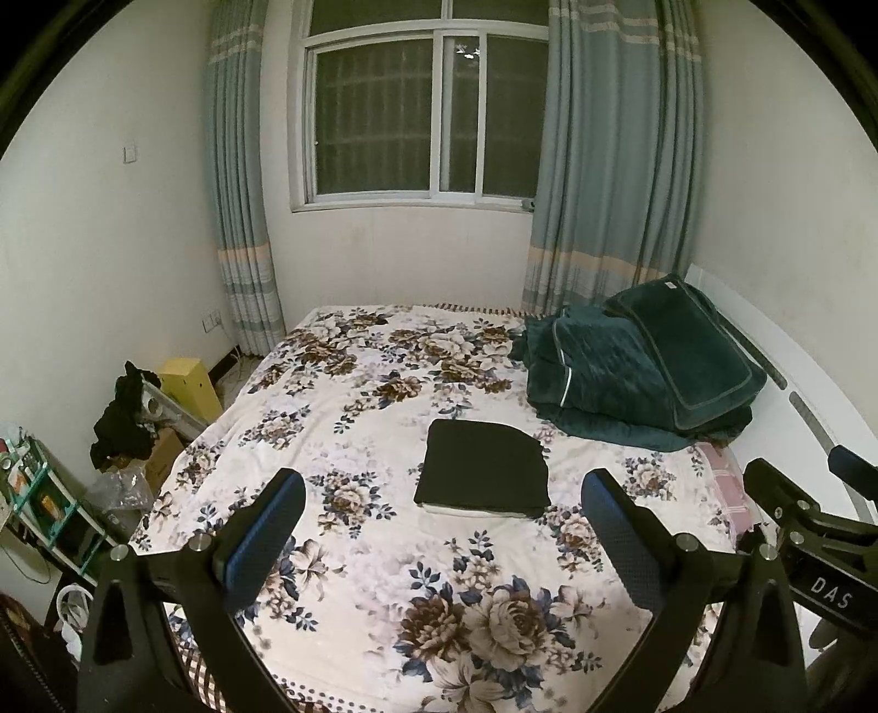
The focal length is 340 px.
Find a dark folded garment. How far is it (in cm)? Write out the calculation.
Location: (483, 469)
Opposite edges: (422, 464), (549, 476)
Size in the image = sqrt((549 - 422)^2 + (476 - 464)^2) = 128 px
Real size ≈ 30.8 cm
Depth = focal length * real size / size in the image = 340 * 30.8 / 128 = 81.8 cm
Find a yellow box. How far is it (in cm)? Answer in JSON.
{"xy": [192, 384], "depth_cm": 135.4}
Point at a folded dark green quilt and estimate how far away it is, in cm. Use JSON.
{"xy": [642, 368], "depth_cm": 87.4}
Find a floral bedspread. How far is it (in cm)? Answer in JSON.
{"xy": [384, 549], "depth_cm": 64.3}
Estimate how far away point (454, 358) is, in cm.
119.3
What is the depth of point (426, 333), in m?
1.31
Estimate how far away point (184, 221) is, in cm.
131.7
